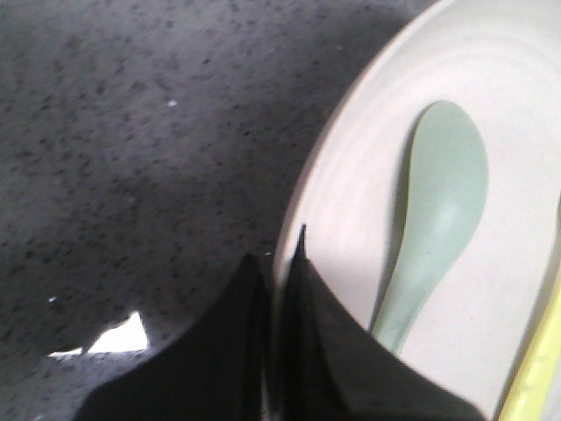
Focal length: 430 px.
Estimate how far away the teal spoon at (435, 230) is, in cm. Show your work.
True size ≈ 8.3 cm
Endpoints: (419, 310), (461, 109)
Size in pixels = √((461 − 419)² + (310 − 109)²) = 205 px
Distance from the camera = focal length × true size / size in pixels = 430 × 8.3 / 205 = 17.4 cm
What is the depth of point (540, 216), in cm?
20.9
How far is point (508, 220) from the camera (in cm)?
19.8
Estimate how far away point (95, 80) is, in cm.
16.5
